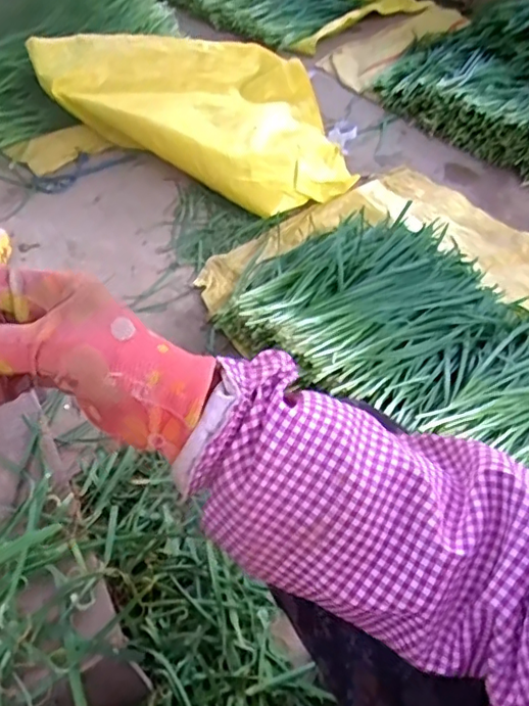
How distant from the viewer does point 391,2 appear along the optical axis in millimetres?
1556

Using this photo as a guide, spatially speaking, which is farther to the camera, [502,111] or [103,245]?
[502,111]

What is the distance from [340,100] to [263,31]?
27.2cm

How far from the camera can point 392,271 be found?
2.832 feet

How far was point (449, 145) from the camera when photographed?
130.9cm

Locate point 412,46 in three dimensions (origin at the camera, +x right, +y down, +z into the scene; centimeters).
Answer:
(35.9, -74.6, 147.5)

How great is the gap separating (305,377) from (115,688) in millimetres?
410

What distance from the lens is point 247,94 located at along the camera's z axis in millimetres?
1310

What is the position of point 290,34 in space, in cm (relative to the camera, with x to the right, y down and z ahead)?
(6.2, -76.7, 145.4)

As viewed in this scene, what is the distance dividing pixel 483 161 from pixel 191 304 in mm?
725

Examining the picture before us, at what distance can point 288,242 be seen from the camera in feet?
3.54

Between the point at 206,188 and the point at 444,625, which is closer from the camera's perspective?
the point at 444,625

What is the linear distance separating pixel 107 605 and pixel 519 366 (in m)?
0.57

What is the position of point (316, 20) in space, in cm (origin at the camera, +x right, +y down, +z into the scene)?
(12.7, -81.8, 149.1)

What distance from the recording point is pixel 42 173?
116.7cm

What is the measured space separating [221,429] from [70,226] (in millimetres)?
895

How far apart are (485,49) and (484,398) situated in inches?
35.95

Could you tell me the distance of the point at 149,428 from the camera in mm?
308

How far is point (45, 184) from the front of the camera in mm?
1154

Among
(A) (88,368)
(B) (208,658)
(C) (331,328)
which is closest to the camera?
(A) (88,368)

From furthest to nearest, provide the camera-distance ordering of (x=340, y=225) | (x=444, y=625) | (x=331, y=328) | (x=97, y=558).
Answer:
(x=340, y=225)
(x=331, y=328)
(x=97, y=558)
(x=444, y=625)

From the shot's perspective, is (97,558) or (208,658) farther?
(208,658)

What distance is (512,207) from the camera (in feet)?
3.81
